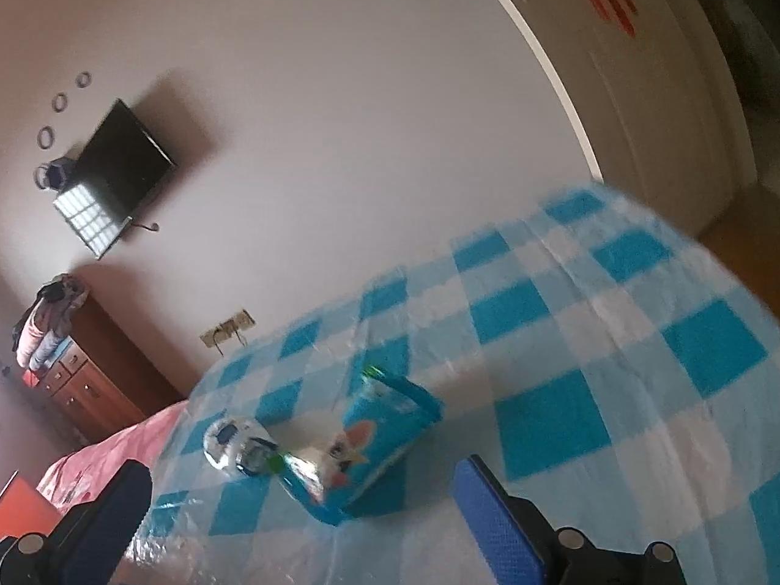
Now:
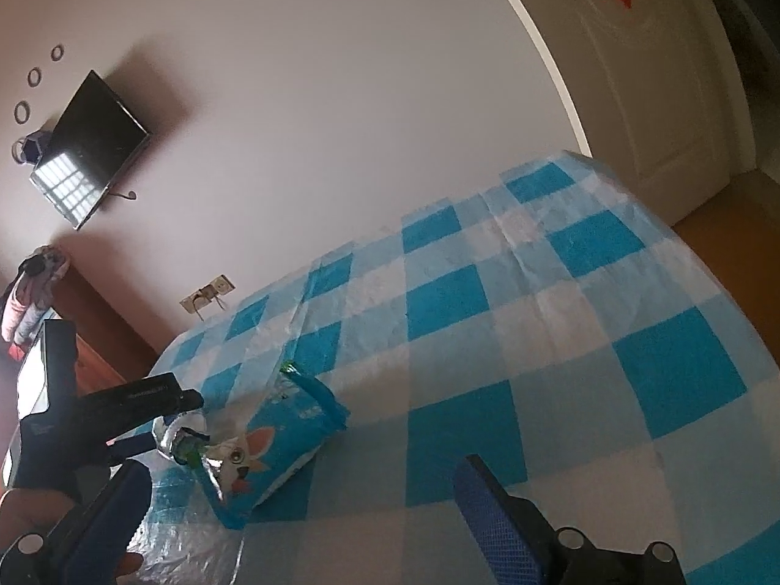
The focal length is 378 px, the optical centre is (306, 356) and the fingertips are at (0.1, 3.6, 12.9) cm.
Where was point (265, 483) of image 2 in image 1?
[363, 477]
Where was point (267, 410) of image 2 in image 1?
[363, 407]
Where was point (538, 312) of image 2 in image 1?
[594, 313]
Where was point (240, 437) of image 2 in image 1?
[339, 433]
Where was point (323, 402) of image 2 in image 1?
[416, 398]
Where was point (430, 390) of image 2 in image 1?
[511, 383]
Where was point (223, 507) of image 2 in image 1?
[318, 504]
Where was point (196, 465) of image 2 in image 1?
[275, 471]
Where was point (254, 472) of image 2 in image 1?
[356, 464]
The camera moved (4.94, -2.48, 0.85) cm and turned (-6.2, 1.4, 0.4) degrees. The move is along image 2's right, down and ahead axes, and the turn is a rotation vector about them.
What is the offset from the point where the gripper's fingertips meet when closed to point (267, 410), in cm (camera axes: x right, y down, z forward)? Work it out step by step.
Match in image 1: (363, 407)
Lens distortion: small
With the camera's turn undone = (363, 407) rotated by (6.2, -1.4, -0.4) degrees = (353, 365)
Shift in x = 353 - 267 = 86 px
Pixels from centre = 353 - 306 = 47 px
Depth = (focal length * move right - pixels from centre * move ahead) / shift = (378 * 4.94 - 47 * 0.85) / 86 = (1867.32 - 39.95) / 86 = 1827.37 / 86 = 21.2 cm
Right of the camera = (x - centre x) * depth / focal length = (267 - 306) * 21.2 / 378 = -2.2 cm
Down from the camera = (y - centre y) * depth / focal length = (410 - 356) * 21.2 / 378 = 3.0 cm
Offset = (right, down, depth) - fingertips = (-2.2, 3.0, 21.2) - (0.1, 3.6, 12.9) = (-2.3, -0.6, 8.3) cm
Would closing now pinch that exact spot? no
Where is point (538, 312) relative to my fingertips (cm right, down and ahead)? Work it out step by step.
Match in image 1: (594, 313)
Lens distortion: too large to triangulate
Estimated depth: about 18.0 cm
Right of the camera: about 12.8 cm
Down from the camera: about -2.5 cm
Offset = (right, down, depth) - fingertips = (12.8, -2.5, 18.0) - (0.1, 3.6, 12.9) = (12.7, -6.1, 5.1) cm
Would closing now pinch that exact spot? no
